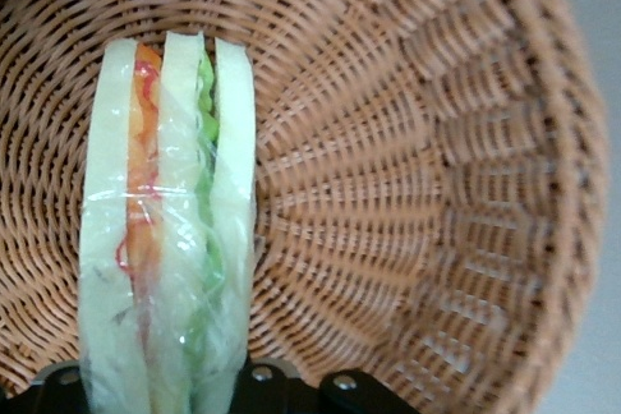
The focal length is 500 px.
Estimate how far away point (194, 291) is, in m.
0.128
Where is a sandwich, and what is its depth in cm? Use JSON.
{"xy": [168, 248], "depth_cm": 13.0}
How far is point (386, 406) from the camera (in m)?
0.107
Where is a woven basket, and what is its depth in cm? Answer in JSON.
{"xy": [438, 122], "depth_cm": 20.4}
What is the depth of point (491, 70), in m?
0.173
